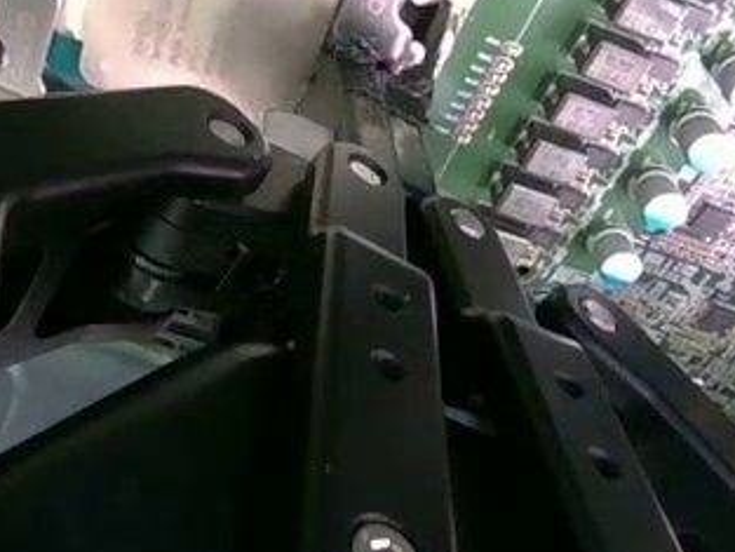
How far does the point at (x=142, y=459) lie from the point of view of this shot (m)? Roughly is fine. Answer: The z-distance from the camera to the point at (x=142, y=459) is 0.07 metres.
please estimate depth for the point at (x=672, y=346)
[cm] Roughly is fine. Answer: The range from the camera to the point at (x=672, y=346) is 21 centimetres.
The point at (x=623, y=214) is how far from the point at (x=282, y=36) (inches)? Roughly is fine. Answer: Measured in 3D, the distance from the point at (x=282, y=36) to the point at (x=623, y=214) is 3 inches.
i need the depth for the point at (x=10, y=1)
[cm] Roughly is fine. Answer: Relative to the camera, the point at (x=10, y=1) sits at a depth of 15 centimetres.
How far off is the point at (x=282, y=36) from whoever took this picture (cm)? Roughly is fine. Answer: The depth of the point at (x=282, y=36) is 15 centimetres.
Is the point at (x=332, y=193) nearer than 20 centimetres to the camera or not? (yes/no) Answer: yes
